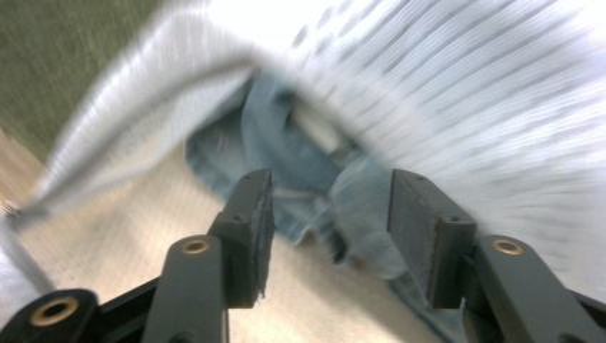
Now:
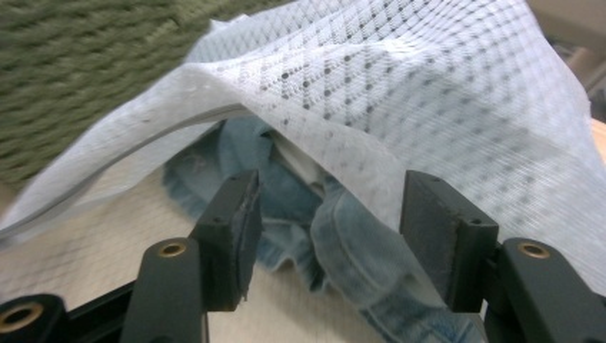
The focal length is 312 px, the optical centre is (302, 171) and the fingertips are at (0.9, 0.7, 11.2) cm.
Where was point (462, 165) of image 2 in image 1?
[478, 102]
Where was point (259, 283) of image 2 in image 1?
[282, 257]
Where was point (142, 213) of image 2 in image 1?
[169, 190]
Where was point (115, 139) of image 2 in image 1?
[121, 101]
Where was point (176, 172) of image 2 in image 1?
[200, 147]
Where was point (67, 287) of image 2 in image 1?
[101, 259]
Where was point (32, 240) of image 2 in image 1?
[67, 213]
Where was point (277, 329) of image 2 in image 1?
[301, 304]
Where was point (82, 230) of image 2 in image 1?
[113, 205]
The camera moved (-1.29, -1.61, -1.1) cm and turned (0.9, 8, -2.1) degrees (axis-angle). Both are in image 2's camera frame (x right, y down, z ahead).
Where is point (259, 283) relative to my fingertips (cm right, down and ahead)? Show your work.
Match in image 1: (282, 257)
Lens distortion: small
With the camera's turn undone = (282, 257) rotated by (-0.9, -8, 2.1) degrees = (234, 262)
Shift in x = 234 - 259 = -25 px
Pixels from centre = 234 - 302 = -68 px
Depth = (focal length * move right - pixels from centre * move ahead) / shift = (312 * (-1.29) - (-68) * (-1.1)) / (-25) = (-402.48 - 74.8) / (-25) = -477.28 / (-25) = 19.1 cm
Right of the camera = (x - centre x) * depth / focal length = (259 - 302) * 19.1 / 312 = -2.6 cm
Down from the camera = (y - centre y) * depth / focal length = (283 - 171) * 19.1 / 312 = 6.9 cm
Offset = (right, down, depth) - fingertips = (-2.6, 6.9, 19.1) - (0.9, 0.7, 11.2) = (-3.5, 6.2, 7.9) cm
If I closed now, would that point be between the fingertips? no
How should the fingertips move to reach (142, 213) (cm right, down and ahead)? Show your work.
Match in image 1: (169, 190)
Lens distortion: small
With the camera's turn undone = (169, 190) rotated by (-0.9, -8, 2.1) degrees = (113, 190)
Shift in x = 113 - 142 = -29 px
Pixels from centre = 113 - 302 = -189 px
Depth = (focal length * move right - pixels from centre * move ahead) / shift = (312 * (-1.29) - (-189) * (-1.1)) / (-29) = (-402.48 - 207.9) / (-29) = -610.38 / (-29) = 21.0 cm
Right of the camera = (x - centre x) * depth / focal length = (142 - 302) * 21.0 / 312 = -10.8 cm
Down from the camera = (y - centre y) * depth / focal length = (213 - 171) * 21.0 / 312 = 2.8 cm
Offset = (right, down, depth) - fingertips = (-10.8, 2.8, 21.0) - (0.9, 0.7, 11.2) = (-11.7, 2.1, 9.8) cm
If I closed now, would that point be between the fingertips? no
